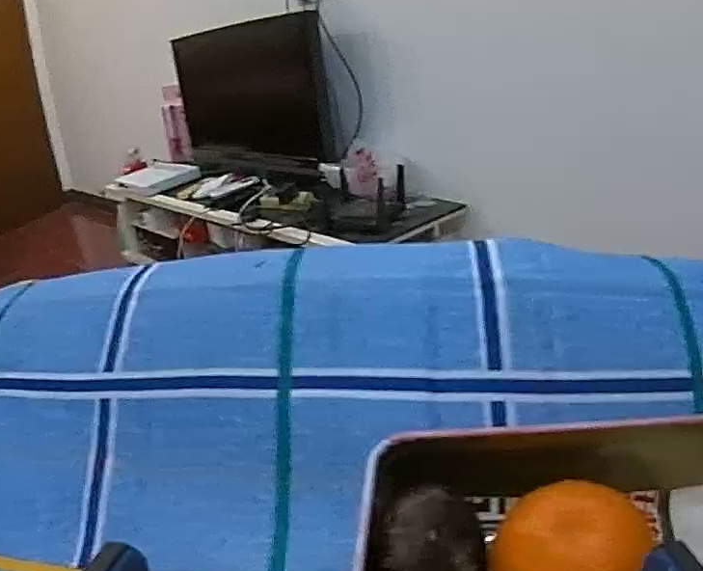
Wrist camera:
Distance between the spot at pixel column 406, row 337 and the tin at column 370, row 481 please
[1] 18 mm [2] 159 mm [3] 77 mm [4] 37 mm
3
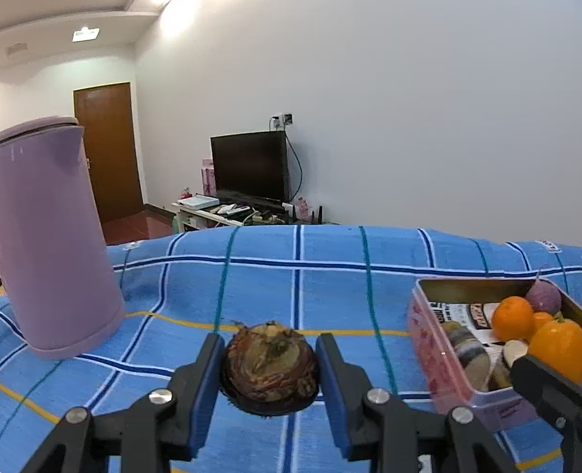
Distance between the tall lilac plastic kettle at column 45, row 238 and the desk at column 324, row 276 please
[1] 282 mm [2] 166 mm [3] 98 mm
1
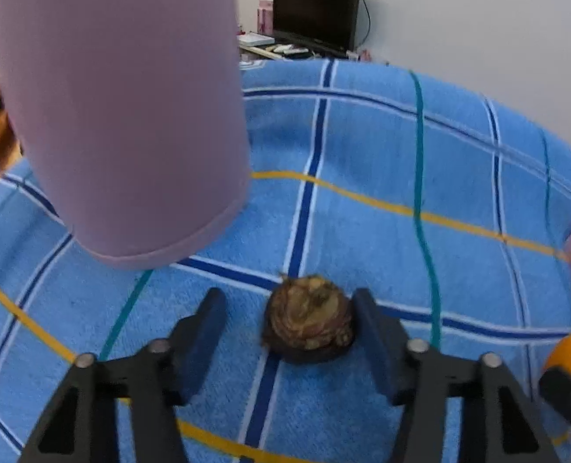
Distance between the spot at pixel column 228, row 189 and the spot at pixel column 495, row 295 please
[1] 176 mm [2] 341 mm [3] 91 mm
1
